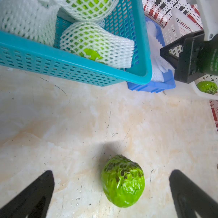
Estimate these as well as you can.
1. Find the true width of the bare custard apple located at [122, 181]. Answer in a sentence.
For the bare custard apple located at [122, 181], the width is 6.9 centimetres.
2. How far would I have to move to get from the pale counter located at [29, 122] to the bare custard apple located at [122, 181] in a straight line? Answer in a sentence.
The vector from the pale counter located at [29, 122] to the bare custard apple located at [122, 181] has a length of 16.3 centimetres.
